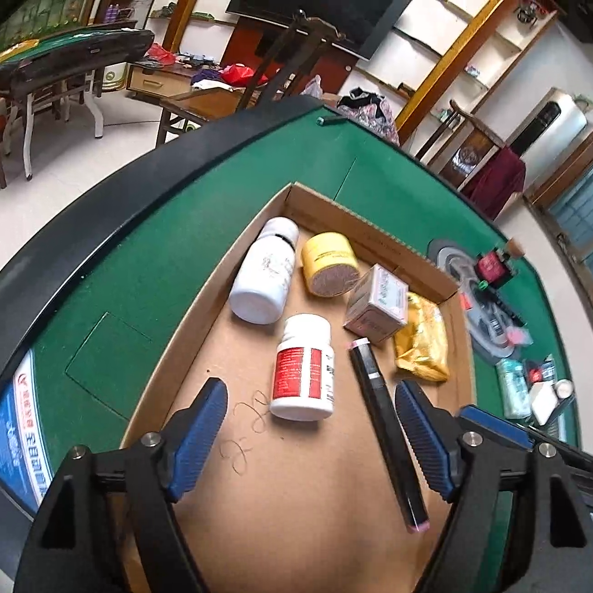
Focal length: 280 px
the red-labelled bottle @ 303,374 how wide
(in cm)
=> Just about 3.1 centimeters.
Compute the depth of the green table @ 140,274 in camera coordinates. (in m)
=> 0.165 meters from the camera.
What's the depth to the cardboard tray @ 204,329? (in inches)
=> Close to 6.2 inches.
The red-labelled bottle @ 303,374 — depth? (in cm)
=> 13.7 centimeters from the camera.
